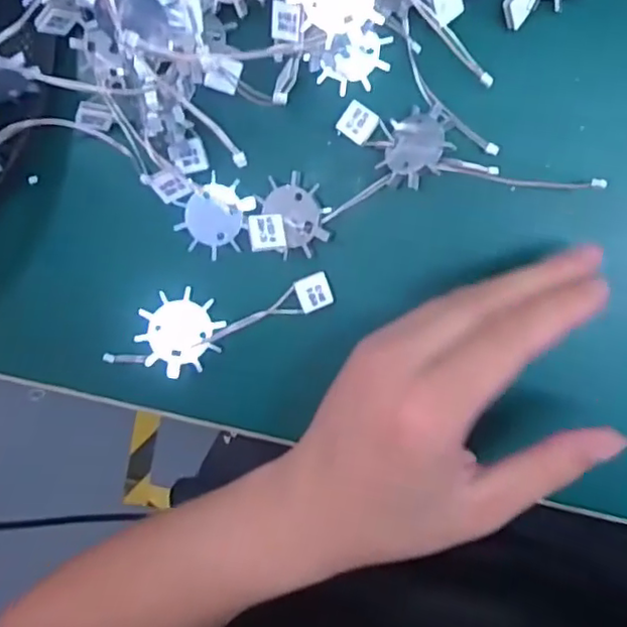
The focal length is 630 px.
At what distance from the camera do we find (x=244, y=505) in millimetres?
308

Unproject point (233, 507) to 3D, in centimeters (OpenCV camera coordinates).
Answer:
(-3.7, 9.0, 31.2)

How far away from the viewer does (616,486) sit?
0.29 meters

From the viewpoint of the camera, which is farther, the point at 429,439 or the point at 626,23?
the point at 626,23

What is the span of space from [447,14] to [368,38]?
0.04m

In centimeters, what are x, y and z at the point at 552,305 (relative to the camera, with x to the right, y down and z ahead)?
(9.2, -0.3, 23.6)

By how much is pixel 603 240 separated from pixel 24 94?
0.29 meters

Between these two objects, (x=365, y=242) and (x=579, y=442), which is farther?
(x=365, y=242)

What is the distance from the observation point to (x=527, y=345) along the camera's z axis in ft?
0.77

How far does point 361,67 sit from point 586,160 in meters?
0.11

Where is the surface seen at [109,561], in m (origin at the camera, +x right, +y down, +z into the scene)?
(-0.106, 0.128, 0.357)

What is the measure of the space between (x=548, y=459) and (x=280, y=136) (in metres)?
0.18

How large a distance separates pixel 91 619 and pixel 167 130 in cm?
24.6

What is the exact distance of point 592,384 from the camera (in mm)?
290

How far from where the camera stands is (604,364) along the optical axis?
29.0cm

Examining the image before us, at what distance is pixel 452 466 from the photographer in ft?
0.79

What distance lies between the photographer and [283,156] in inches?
11.73

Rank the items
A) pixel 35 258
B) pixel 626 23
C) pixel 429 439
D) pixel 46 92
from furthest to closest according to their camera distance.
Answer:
1. pixel 35 258
2. pixel 46 92
3. pixel 626 23
4. pixel 429 439

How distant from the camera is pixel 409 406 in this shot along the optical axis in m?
0.23

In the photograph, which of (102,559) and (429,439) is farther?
(102,559)

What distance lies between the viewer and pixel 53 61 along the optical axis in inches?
11.94

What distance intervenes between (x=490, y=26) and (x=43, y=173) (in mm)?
231

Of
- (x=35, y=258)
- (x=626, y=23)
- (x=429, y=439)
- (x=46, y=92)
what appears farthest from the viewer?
(x=35, y=258)
